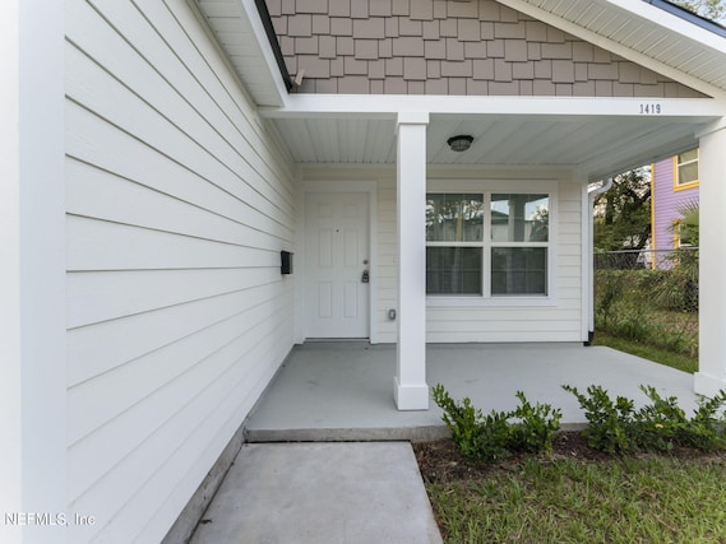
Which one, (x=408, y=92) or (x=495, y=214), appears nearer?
(x=408, y=92)

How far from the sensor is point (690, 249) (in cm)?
465

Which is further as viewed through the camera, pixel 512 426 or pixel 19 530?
pixel 512 426

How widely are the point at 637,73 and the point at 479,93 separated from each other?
3.94ft

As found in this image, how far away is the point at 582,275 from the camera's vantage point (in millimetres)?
4244

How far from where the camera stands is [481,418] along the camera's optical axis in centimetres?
221

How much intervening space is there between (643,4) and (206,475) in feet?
12.4

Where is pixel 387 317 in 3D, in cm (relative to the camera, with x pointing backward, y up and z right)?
(-421, -57, 30)

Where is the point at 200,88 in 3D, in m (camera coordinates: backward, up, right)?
(-1.58, 0.85, -0.75)

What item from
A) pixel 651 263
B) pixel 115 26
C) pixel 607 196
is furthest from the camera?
pixel 607 196

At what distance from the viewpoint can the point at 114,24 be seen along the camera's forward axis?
101 centimetres

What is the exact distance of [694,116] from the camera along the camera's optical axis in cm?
256

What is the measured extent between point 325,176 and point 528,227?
8.54ft

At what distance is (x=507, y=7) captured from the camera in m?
2.43

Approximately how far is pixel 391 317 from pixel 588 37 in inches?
123

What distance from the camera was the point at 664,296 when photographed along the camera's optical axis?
4.82 m

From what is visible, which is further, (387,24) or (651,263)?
(651,263)

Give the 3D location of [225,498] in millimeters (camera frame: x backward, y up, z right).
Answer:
(-1681, -1116, -677)

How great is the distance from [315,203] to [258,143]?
174 centimetres

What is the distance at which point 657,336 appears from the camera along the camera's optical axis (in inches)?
186

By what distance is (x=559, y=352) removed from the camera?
401cm

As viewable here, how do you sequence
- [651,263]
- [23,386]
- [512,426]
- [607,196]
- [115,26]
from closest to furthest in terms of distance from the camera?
[23,386] → [115,26] → [512,426] → [651,263] → [607,196]

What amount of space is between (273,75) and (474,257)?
309 cm
